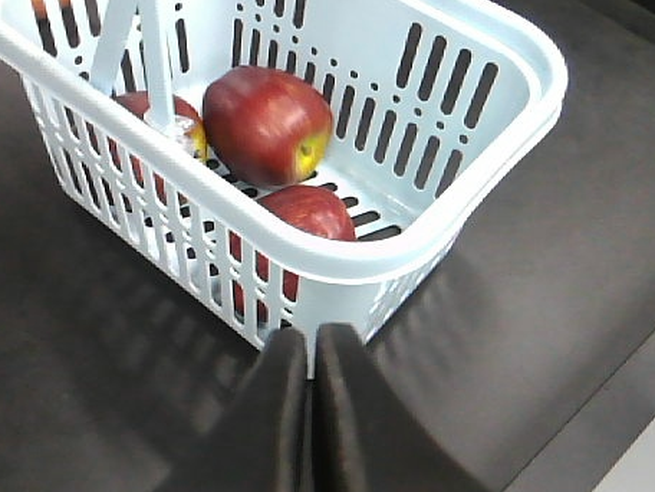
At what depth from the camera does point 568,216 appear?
1.618 ft

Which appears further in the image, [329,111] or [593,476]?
[329,111]

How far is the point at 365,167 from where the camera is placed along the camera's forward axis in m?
0.481

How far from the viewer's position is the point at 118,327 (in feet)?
1.316

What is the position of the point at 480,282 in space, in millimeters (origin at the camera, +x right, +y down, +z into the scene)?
(96, 23, 450)

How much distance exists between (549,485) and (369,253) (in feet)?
0.453

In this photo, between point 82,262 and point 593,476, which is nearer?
point 593,476

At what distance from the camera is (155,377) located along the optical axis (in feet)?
1.265

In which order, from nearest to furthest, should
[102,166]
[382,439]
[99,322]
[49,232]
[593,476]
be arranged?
[382,439], [593,476], [102,166], [99,322], [49,232]

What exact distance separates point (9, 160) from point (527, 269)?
0.348m

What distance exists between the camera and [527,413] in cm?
40.1

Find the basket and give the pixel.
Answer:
(499, 125)

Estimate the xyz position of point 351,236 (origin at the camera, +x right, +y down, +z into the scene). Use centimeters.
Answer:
(1.3, -0.5, 37.8)

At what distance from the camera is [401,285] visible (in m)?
0.369

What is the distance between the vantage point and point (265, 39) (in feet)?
1.552

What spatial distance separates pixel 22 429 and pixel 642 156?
0.458 meters

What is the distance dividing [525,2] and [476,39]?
0.321 metres

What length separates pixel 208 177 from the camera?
0.912 feet

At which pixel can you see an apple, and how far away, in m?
(269, 123), 0.426 m
